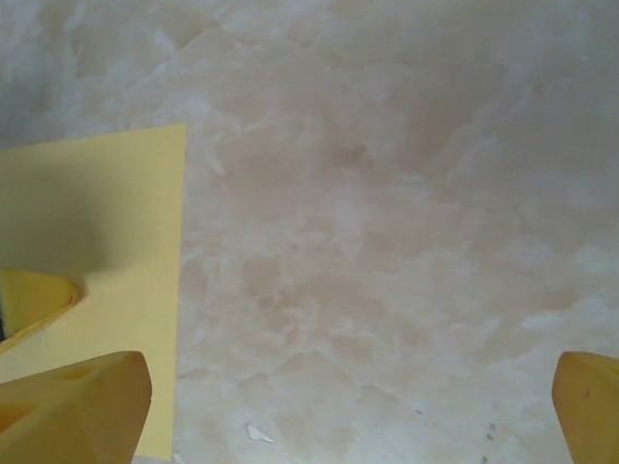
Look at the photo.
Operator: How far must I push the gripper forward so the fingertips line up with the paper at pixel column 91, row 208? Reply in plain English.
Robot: The forward distance from the fingertips along the gripper's axis to the paper is 18.9 centimetres.
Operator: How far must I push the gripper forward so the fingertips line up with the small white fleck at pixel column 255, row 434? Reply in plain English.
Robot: The forward distance from the fingertips along the gripper's axis to the small white fleck at pixel column 255, row 434 is 8.4 centimetres.
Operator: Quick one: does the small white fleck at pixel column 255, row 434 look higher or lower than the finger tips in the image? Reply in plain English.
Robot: The small white fleck at pixel column 255, row 434 is lower in the image.
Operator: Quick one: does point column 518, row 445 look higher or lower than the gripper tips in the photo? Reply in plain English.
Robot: Point column 518, row 445 is lower in the photo.
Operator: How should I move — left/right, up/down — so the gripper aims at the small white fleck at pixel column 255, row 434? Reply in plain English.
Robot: Lining the jaws up with the small white fleck at pixel column 255, row 434 requires a translation of 5.0 centimetres left and 13.1 centimetres down.
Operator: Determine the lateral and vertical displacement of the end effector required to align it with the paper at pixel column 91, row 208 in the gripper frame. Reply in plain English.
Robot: The in-plane displacement from the gripper axis to the paper at pixel column 91, row 208 amounts to 17.1 centimetres left and 5.0 centimetres down.
